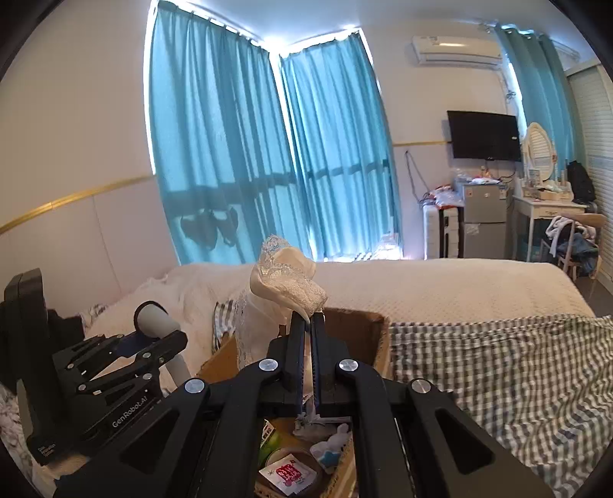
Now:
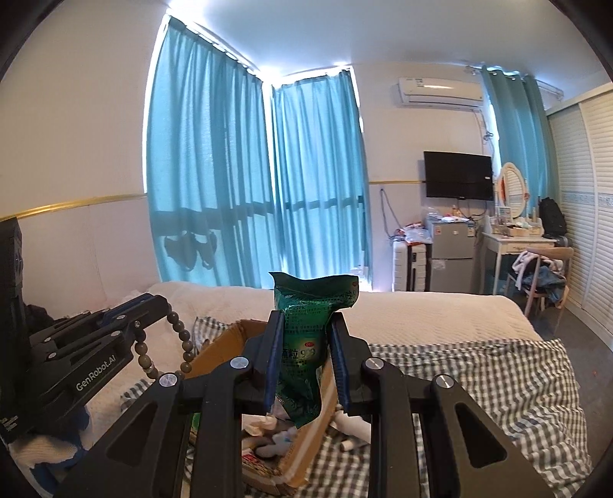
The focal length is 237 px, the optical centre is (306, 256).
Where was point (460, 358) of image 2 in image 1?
[521, 338]
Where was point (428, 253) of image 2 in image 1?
[460, 217]
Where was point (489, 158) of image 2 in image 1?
[514, 117]
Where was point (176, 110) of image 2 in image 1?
[179, 87]
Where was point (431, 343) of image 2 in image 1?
[488, 320]
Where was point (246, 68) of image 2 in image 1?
[249, 40]
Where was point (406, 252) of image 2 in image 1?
[437, 216]
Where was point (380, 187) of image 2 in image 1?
[405, 149]
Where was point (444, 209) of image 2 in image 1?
[473, 170]
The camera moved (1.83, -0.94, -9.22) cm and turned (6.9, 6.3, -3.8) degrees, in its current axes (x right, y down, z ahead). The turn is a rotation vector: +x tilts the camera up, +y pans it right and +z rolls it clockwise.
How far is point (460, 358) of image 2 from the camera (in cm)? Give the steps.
Match in image 1: (521, 338)
Lens distortion: too large to triangulate
Estimated depth ≈ 37.1 cm
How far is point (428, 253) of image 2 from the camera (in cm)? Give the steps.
Match in image 1: (460, 217)
Lens distortion: too large to triangulate
Estimated depth ≈ 170.4 cm
